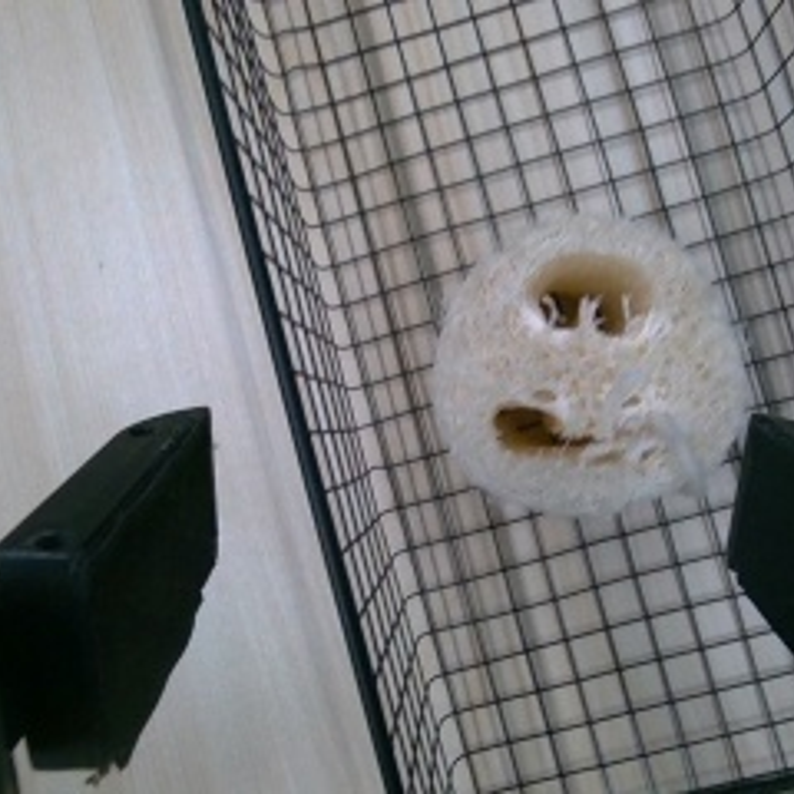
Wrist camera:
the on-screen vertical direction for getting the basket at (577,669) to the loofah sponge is up
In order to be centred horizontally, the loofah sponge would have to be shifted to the left.
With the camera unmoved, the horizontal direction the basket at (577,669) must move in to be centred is left.
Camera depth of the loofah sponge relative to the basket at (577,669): closer.
